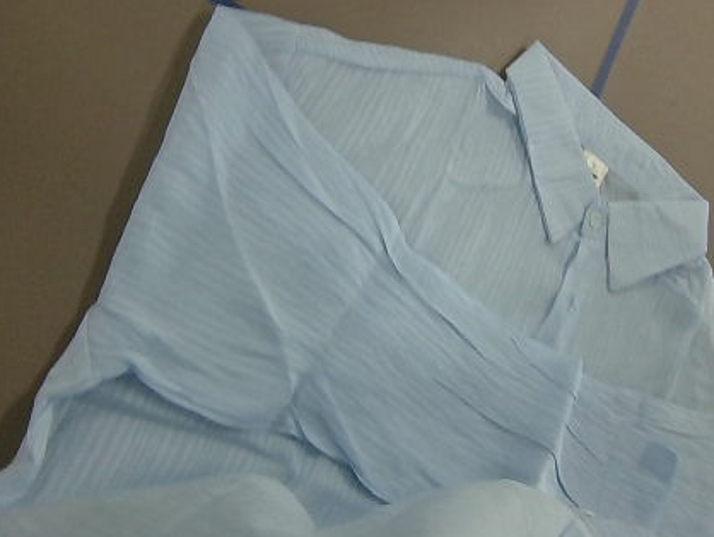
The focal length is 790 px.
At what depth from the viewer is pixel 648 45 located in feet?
1.999

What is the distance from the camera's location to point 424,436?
1.554 ft

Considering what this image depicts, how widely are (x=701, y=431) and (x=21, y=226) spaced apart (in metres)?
0.492

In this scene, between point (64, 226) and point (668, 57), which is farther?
point (668, 57)

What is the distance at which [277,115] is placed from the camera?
44.7 cm

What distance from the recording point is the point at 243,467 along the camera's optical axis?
1.373 ft

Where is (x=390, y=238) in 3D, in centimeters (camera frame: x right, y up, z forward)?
(2.0, 1.8, 47.8)

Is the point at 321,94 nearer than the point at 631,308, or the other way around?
the point at 321,94

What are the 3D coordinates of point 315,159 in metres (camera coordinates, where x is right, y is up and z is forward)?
(-0.024, 0.062, 0.457)

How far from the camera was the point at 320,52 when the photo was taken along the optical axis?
46.4 cm

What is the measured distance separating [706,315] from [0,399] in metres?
0.495

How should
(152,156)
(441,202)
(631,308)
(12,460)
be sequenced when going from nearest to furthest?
1. (12,460)
2. (152,156)
3. (441,202)
4. (631,308)

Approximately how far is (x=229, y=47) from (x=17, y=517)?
25.4 cm

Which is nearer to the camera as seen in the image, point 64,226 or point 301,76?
point 64,226

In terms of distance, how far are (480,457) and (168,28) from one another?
12.20 inches

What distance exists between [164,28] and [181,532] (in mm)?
262

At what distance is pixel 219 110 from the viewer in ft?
1.403

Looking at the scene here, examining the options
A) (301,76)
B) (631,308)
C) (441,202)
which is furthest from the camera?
(631,308)

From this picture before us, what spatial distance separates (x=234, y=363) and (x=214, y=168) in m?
0.104

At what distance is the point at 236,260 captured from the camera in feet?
1.407

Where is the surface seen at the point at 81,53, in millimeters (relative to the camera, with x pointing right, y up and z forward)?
(-137, 107, 399)

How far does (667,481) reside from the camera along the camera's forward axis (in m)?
0.574

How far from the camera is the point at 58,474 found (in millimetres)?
377
